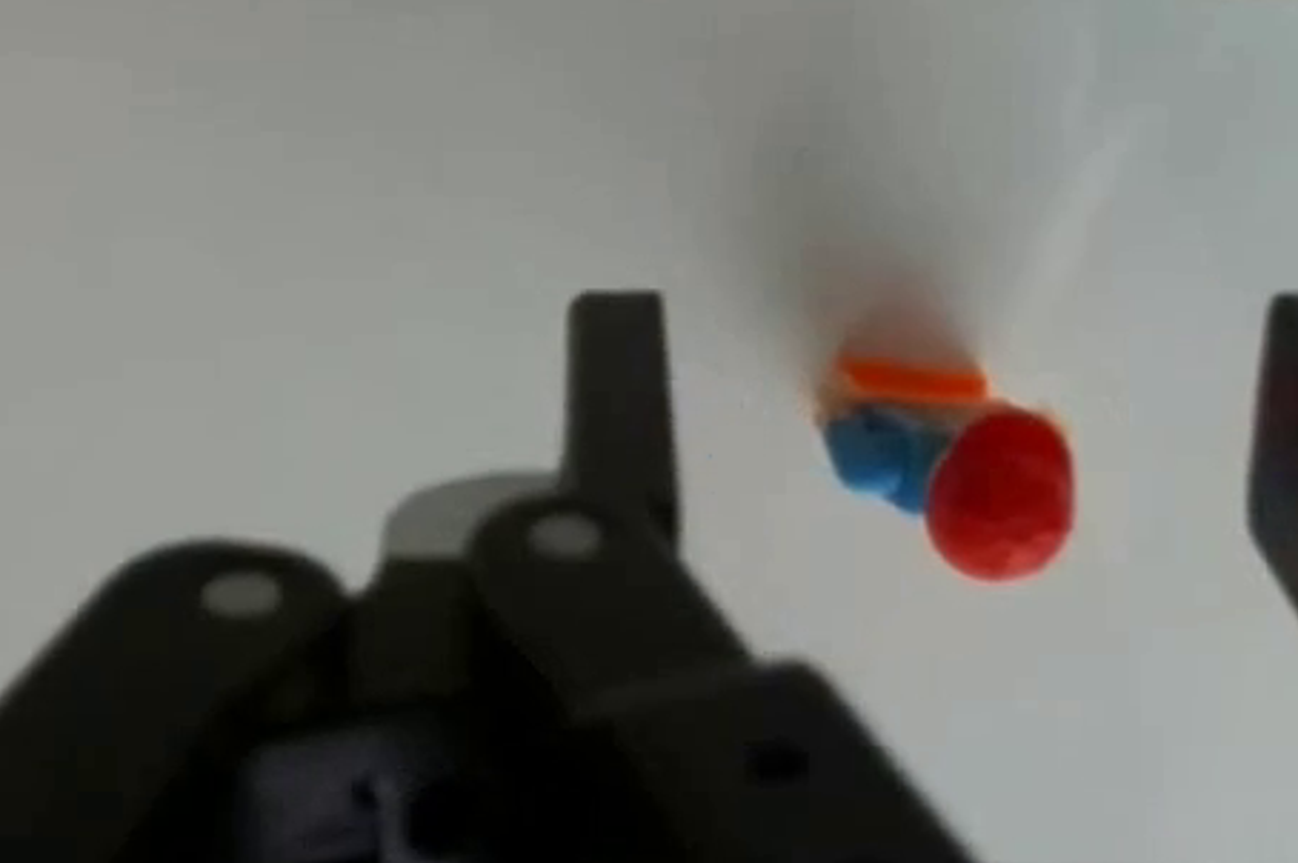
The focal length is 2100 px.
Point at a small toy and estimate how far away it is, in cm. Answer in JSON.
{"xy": [942, 450], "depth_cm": 18.3}
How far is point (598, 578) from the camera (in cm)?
12.0
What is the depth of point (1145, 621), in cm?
21.8
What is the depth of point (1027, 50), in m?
0.210
